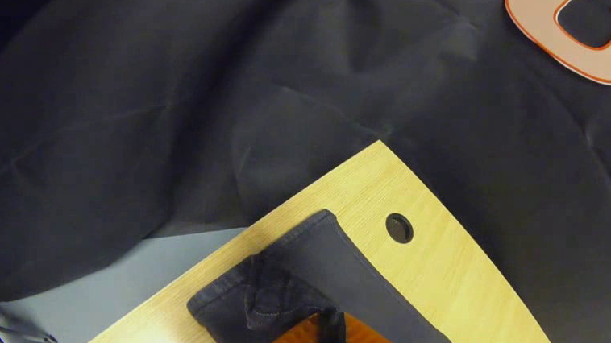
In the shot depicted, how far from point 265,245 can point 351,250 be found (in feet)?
0.409

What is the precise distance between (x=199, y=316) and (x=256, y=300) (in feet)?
0.226

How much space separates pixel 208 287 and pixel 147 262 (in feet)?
3.179

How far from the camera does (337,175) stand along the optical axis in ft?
1.452

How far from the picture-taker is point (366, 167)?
1.600ft

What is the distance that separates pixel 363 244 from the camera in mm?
366

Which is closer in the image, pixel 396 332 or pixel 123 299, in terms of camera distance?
pixel 396 332

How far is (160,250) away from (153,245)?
46 mm

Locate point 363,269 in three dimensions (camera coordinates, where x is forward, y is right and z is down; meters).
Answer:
(0.335, 0.082, 0.157)

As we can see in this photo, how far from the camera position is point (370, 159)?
1.660ft

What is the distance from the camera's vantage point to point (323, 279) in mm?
305

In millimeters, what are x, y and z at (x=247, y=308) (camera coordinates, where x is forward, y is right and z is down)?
(235, -67, 163)

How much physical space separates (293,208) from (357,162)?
18.7 cm

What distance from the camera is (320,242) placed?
0.339 metres

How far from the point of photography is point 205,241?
105.0 centimetres

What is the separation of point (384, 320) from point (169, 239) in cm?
103.0

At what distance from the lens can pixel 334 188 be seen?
42.1 centimetres

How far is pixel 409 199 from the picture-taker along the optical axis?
0.474 metres

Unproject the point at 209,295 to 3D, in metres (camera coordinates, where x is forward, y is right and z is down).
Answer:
(0.236, -0.108, 0.146)
